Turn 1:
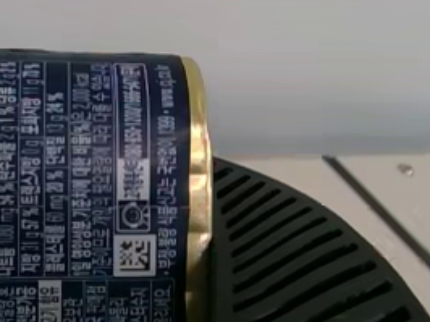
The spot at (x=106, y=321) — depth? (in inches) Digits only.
4.0
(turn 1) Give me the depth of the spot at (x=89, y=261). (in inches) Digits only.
3.9
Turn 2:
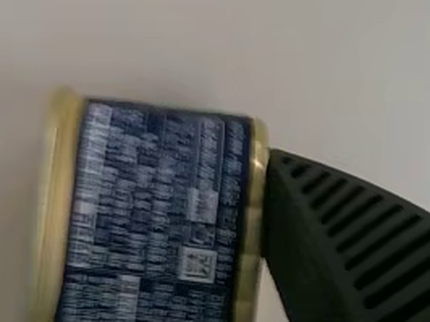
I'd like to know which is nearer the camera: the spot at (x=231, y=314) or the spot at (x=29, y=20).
spot at (x=231, y=314)
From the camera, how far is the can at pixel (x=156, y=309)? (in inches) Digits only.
5.1
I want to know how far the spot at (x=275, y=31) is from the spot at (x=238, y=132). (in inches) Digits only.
3.9
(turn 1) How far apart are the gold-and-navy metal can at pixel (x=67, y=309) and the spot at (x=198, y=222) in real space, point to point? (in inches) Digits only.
1.0
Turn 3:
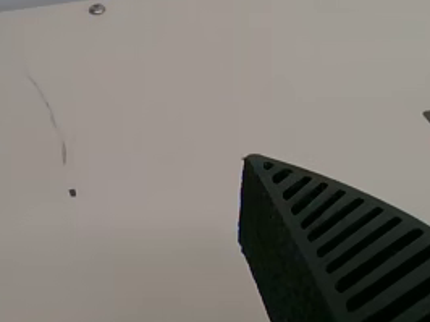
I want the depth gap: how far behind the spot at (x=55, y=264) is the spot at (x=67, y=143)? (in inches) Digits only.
2.6
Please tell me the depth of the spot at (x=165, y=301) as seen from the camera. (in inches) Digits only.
13.0
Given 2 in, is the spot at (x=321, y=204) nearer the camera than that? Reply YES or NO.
NO
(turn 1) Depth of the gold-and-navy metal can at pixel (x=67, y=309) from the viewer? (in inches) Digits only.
3.9
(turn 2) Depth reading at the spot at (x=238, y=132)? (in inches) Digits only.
5.4
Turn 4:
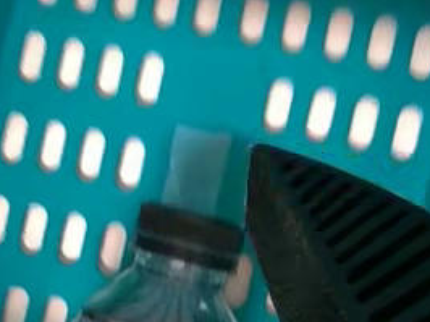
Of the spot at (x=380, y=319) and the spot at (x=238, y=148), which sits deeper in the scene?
spot at (x=238, y=148)
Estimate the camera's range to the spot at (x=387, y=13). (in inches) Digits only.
11.0
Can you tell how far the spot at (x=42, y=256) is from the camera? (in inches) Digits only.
11.0
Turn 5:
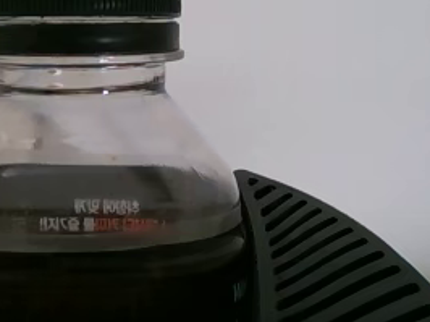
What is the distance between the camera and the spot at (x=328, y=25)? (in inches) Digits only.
28.7
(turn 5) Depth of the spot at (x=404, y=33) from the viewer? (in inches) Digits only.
29.6
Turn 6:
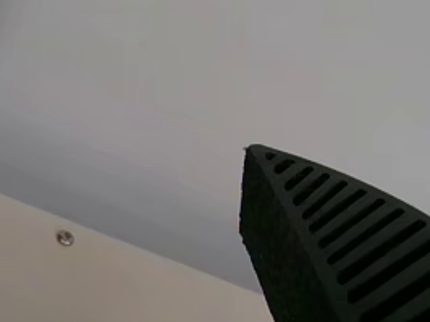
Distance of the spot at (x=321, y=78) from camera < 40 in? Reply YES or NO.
YES
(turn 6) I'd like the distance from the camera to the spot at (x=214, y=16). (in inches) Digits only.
17.5
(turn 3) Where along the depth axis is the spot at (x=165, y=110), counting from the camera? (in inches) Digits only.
17.1
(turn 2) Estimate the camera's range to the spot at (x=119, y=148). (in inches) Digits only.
5.2
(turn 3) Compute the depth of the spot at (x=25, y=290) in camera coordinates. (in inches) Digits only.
12.8
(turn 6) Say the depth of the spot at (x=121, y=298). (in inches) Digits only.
18.5
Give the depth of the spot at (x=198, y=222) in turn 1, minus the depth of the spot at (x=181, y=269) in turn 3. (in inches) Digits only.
-9.4
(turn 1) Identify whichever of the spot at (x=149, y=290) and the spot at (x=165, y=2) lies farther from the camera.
spot at (x=165, y=2)
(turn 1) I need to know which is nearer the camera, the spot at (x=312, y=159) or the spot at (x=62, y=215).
spot at (x=62, y=215)
